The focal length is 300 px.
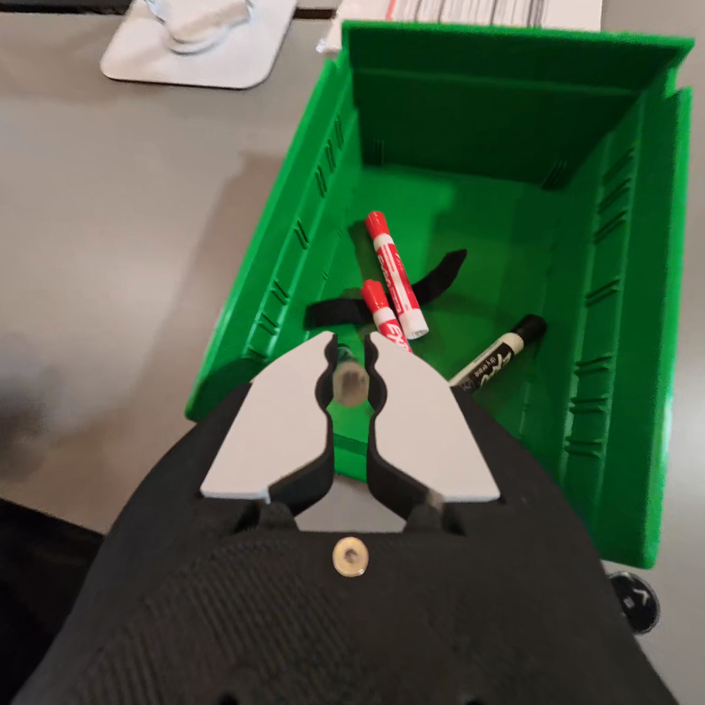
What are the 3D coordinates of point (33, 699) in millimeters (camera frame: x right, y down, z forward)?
(-42, 46, 39)

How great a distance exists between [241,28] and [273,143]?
181mm

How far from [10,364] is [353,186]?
1.233 feet

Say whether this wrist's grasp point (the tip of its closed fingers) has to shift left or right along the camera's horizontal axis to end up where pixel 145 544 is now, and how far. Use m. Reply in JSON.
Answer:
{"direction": "left", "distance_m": 0.038}

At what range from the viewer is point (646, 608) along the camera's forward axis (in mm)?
191

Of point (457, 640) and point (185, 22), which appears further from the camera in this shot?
point (185, 22)

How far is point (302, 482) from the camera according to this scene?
0.07 metres

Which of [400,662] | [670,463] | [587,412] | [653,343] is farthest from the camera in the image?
[670,463]

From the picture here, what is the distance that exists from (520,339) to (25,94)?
0.66 m

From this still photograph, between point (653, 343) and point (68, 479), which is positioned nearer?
point (653, 343)

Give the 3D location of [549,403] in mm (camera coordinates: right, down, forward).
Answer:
(131, 34, 197)

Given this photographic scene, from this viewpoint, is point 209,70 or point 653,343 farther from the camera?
point 209,70

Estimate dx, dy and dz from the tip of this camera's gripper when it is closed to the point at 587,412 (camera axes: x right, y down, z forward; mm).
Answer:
(131, 41, 19)

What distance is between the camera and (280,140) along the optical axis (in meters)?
0.32

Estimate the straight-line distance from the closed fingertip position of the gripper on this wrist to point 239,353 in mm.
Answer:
75

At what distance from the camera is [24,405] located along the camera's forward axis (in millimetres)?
276

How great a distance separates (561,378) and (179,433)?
0.967ft

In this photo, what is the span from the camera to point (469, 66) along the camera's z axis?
204mm

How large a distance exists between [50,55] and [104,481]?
1.838ft

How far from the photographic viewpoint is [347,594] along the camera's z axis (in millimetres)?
46

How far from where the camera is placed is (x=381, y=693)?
0.123 ft

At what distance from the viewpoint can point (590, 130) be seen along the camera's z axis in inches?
8.58

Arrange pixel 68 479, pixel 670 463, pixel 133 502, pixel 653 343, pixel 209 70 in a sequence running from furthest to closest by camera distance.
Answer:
pixel 209 70 > pixel 68 479 > pixel 670 463 > pixel 653 343 > pixel 133 502

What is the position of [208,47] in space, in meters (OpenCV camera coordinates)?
(-0.174, -0.368, 0.358)

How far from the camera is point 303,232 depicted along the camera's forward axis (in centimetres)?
21.1

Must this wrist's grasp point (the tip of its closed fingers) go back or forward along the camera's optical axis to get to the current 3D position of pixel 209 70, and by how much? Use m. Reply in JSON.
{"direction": "forward", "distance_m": 0.204}

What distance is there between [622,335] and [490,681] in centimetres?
17.9
